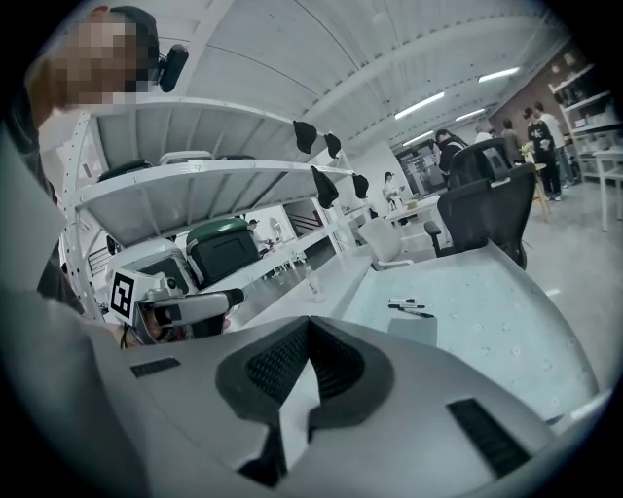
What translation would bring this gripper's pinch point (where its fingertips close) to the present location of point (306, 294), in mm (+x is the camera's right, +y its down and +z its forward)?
(-42, 305, 926)

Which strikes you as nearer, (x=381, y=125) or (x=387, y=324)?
(x=387, y=324)

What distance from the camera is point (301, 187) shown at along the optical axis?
130.3cm

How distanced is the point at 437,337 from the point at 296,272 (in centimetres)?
351.2

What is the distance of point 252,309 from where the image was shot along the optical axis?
98.27 inches

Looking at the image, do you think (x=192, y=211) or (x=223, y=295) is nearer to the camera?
(x=223, y=295)

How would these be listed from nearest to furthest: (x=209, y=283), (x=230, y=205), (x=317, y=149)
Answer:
(x=209, y=283) < (x=230, y=205) < (x=317, y=149)

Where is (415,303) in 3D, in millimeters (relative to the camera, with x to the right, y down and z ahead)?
(380, 220, 460)

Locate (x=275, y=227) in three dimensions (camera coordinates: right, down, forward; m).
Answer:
(-1.041, -0.507, 4.048)

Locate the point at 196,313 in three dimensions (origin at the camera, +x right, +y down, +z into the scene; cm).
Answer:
(-13.2, 7.8, 13.1)

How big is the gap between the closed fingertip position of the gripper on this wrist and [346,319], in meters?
0.499

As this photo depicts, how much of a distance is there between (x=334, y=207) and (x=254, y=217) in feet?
10.024

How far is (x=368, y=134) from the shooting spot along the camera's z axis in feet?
10.795

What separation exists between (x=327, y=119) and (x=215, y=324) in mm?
3435

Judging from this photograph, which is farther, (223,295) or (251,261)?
(251,261)

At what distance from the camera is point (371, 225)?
4.439 feet

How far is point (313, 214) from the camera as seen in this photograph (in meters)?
4.805

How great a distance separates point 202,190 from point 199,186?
46 millimetres

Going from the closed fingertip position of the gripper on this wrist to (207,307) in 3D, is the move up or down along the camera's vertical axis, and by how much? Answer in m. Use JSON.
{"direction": "down", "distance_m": 0.020}

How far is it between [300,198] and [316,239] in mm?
1048

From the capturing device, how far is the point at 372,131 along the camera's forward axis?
320.5 cm

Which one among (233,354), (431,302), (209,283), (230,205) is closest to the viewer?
(233,354)

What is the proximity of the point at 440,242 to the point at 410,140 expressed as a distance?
14.414ft

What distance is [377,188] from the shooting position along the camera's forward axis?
466.2 centimetres

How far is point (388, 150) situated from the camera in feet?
13.281

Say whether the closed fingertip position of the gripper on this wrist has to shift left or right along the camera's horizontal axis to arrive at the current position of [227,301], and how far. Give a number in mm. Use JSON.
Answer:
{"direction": "left", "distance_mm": 96}

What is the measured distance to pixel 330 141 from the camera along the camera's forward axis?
1.185 m
